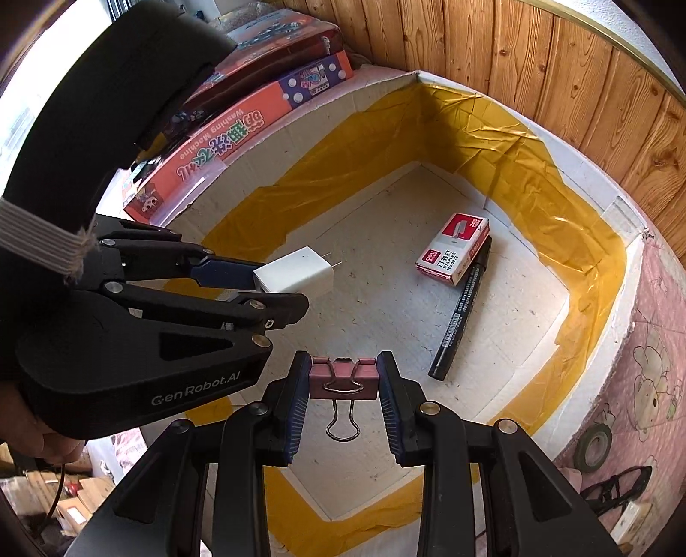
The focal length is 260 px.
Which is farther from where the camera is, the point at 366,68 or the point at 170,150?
the point at 366,68

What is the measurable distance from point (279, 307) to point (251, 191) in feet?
0.350

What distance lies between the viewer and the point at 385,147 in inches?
8.68

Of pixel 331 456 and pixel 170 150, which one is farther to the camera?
pixel 170 150

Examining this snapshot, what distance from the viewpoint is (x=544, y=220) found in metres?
0.168

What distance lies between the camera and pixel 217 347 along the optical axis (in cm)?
8.2

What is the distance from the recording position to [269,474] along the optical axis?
0.525 ft

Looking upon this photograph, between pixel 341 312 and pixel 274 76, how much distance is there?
419mm

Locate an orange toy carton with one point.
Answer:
(222, 154)

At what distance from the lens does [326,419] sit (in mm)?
193

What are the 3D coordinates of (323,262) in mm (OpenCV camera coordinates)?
(-10, -14, 138)

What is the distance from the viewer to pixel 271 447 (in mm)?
66

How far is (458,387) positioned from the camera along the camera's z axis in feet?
0.598

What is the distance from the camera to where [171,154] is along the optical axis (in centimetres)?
30.8

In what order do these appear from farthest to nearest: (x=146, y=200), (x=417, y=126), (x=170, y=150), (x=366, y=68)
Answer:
1. (x=366, y=68)
2. (x=170, y=150)
3. (x=146, y=200)
4. (x=417, y=126)

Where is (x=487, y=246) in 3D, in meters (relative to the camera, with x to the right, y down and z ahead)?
(0.127, -0.039, 0.206)

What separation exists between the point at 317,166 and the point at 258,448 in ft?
0.651

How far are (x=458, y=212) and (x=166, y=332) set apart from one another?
0.257 meters

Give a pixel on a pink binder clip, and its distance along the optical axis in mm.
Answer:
(344, 378), 110 mm
